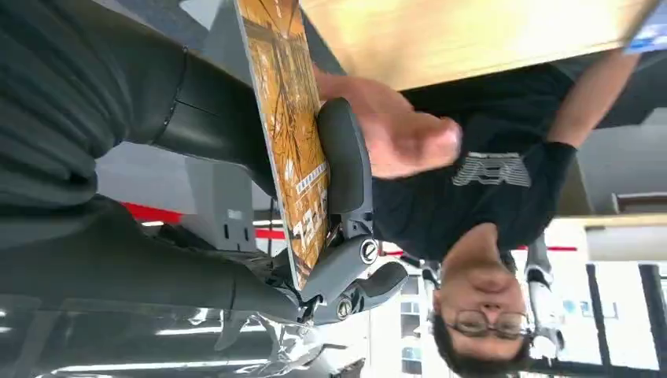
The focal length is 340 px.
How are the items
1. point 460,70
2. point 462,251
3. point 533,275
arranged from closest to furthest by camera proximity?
point 460,70, point 462,251, point 533,275

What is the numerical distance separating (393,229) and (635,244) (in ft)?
6.439

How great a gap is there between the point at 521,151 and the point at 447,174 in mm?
203

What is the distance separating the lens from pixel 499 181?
783 millimetres

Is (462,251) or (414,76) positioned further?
(462,251)

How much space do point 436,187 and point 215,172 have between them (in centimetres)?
74.6

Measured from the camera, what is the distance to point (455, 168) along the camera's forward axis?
76.3 cm

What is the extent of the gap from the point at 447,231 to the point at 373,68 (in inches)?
16.53

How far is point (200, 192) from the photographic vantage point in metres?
1.152

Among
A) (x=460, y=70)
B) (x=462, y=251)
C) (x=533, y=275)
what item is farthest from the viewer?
(x=533, y=275)

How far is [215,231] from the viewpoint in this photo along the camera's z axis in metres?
1.093

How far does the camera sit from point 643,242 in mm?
1892

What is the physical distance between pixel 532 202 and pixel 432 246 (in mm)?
278

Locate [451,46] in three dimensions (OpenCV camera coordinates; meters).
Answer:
(0.157, -0.195, 0.454)

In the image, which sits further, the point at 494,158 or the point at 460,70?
the point at 494,158

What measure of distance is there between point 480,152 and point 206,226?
0.849 meters

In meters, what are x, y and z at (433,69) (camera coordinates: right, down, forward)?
(0.149, -0.182, 0.508)

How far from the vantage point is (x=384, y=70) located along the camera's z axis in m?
0.510

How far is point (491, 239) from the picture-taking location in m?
0.751

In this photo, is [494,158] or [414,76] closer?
[414,76]

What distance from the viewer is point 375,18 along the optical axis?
1.326 ft

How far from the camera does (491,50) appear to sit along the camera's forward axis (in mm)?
464

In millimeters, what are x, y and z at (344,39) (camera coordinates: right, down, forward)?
(13, -197, 441)
